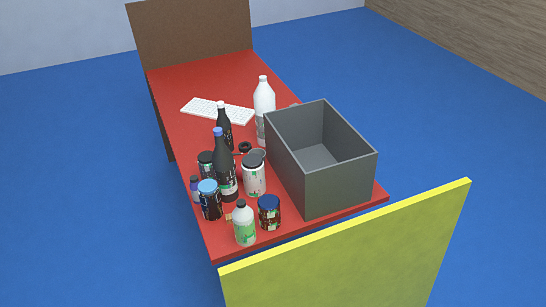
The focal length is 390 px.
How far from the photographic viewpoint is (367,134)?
2.875 m

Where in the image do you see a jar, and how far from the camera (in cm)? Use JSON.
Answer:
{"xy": [210, 199], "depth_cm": 127.1}

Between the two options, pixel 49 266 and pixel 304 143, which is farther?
pixel 49 266

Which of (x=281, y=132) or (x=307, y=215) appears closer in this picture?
(x=307, y=215)

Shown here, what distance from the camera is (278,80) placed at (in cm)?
211.7

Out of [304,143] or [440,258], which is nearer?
[440,258]

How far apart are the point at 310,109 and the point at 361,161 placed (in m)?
0.373

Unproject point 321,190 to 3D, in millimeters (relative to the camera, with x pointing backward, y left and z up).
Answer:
(-1253, -157, -122)

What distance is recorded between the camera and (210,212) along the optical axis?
1307mm

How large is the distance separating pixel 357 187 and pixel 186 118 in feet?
3.079

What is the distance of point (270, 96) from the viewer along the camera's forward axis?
4.978ft

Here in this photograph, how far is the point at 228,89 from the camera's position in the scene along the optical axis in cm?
206.9

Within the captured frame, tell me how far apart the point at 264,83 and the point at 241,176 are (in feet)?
1.227

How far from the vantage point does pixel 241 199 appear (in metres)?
1.177

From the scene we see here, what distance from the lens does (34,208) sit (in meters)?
2.435

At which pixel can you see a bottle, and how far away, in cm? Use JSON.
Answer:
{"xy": [262, 106], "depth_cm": 152.8}

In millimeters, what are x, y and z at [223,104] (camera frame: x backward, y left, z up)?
(-1510, 194, 192)

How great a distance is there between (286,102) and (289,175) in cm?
67.4

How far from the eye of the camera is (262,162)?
4.481ft
